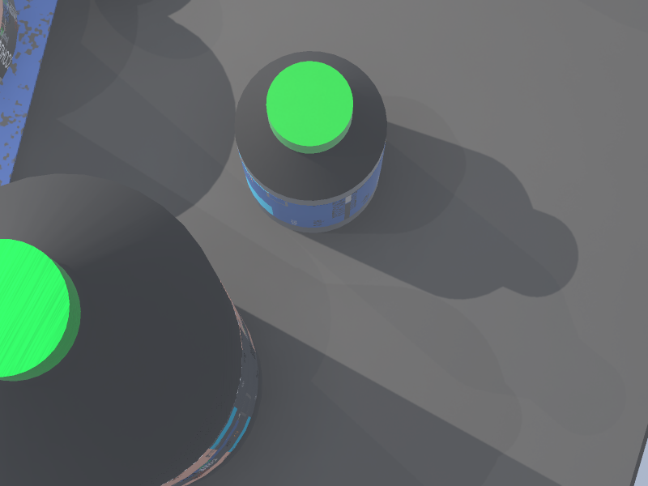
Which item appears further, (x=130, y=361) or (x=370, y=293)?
(x=370, y=293)

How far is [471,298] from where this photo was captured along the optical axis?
657 millimetres

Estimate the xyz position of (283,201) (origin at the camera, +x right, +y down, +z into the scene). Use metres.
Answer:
(-0.015, -0.016, 0.595)

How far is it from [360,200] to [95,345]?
0.871ft

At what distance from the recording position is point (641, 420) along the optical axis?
2.132 ft

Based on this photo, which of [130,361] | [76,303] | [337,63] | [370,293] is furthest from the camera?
[370,293]

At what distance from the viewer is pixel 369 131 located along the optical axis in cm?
57.5

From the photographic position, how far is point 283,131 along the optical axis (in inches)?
21.61

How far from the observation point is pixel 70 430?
38.6cm

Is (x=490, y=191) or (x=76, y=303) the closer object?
(x=76, y=303)

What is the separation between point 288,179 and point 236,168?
0.307 ft

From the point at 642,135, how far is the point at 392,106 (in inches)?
4.14

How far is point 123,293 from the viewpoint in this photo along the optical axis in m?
0.384

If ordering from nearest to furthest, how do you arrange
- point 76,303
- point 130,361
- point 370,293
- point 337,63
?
point 76,303 → point 130,361 → point 337,63 → point 370,293

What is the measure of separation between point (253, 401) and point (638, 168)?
19.4cm

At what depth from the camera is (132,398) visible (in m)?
0.391

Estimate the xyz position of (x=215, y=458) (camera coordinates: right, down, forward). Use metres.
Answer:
(-0.038, 0.076, 0.562)

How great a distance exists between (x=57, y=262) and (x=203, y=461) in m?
0.171

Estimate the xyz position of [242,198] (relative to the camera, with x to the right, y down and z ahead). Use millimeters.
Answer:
(-34, -18, 663)

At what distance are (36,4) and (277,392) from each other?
19.2cm

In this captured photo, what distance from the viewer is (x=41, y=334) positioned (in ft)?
1.127

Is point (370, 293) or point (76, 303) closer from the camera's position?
point (76, 303)

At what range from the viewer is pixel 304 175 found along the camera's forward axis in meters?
0.571
